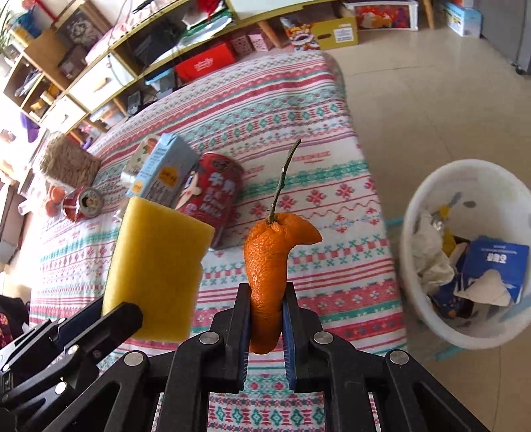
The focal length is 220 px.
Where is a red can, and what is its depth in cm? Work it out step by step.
Pixel: (209, 195)
Opposite edges: (183, 187), (231, 207)
Size in the image = √((231 - 183)² + (207 - 187)²) = 52 px
True size ≈ 5.3 cm
Depth = focal length × true size / size in the image = 220 × 5.3 / 52 = 22.4 cm
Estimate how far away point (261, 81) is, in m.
0.318
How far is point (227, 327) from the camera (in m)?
0.084
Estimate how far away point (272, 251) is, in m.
0.108
